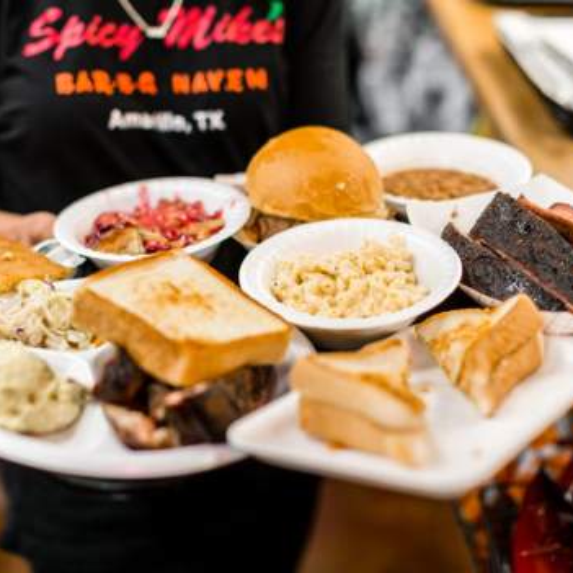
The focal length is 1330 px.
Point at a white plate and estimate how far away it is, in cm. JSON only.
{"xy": [62, 446], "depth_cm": 75.4}
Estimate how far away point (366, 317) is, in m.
0.825
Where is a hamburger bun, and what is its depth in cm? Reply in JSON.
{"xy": [314, 177], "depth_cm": 92.1}
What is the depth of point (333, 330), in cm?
81.3
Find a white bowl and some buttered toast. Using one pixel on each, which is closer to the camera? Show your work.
White bowl: pixel (345, 239), depth ≈ 90.8 cm
Buttered toast: pixel (178, 319), depth ≈ 78.0 cm
Comparison: 78.0 < 90.8
Answer: buttered toast
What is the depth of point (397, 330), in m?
0.829
